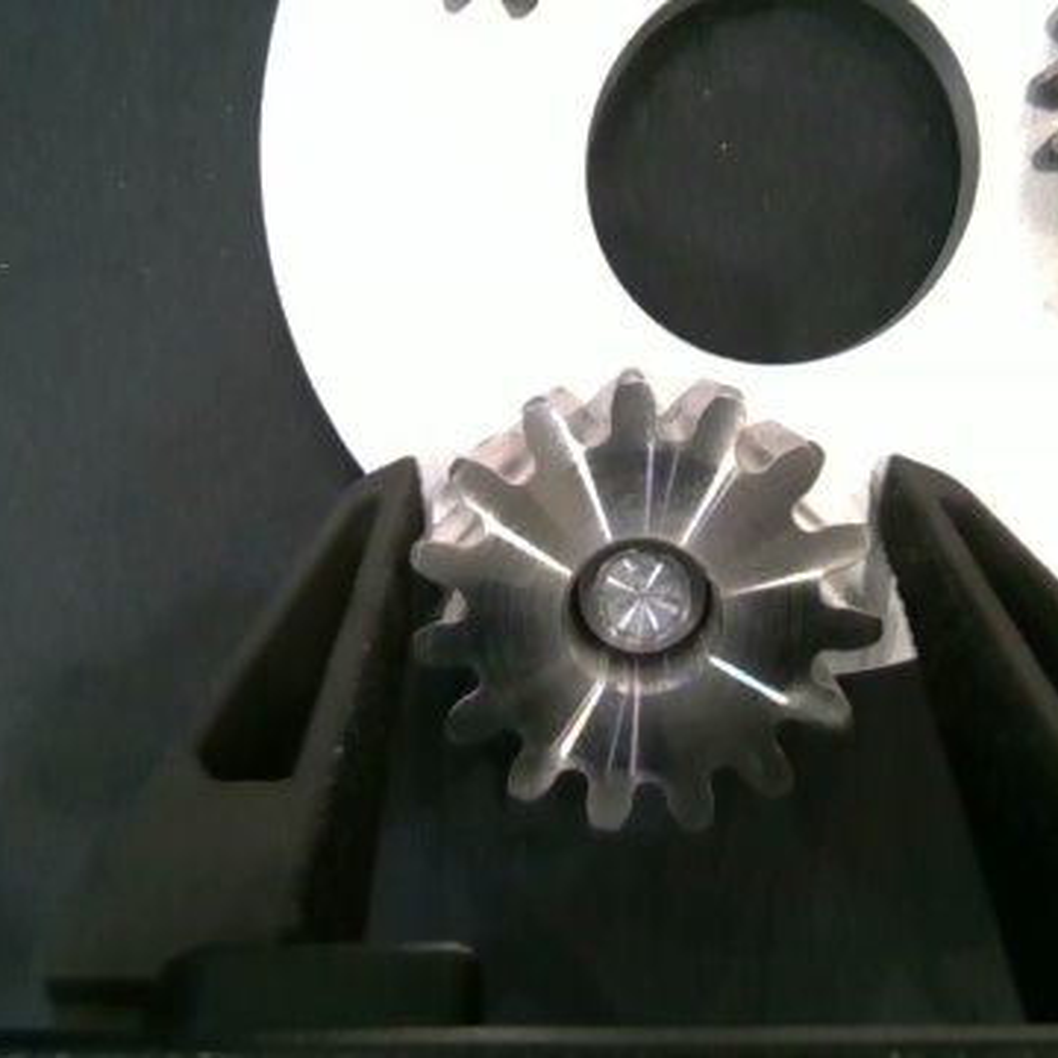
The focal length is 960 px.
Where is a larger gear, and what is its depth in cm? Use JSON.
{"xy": [656, 630], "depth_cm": 10.5}
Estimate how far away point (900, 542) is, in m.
0.115
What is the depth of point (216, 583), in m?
0.144
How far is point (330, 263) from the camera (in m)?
0.128
